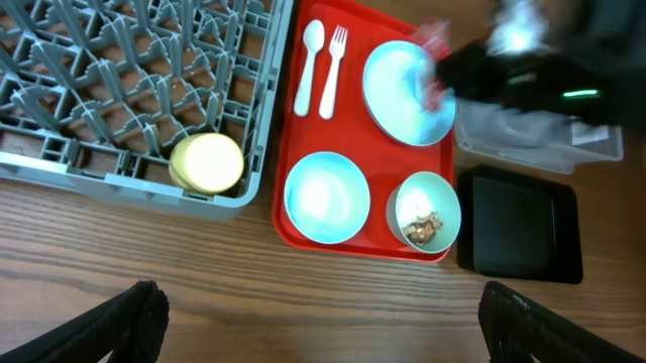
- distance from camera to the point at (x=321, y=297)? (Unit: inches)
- Estimated at 17.5 inches.
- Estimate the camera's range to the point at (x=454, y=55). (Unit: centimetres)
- 38.0 centimetres or so.
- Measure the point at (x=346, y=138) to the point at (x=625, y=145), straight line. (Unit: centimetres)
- roughly 74.9 centimetres
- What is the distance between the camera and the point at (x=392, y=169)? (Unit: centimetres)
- I'd say 52.1 centimetres.
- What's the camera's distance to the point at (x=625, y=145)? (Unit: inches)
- 30.8 inches or so.
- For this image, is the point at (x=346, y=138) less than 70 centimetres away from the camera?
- Yes.
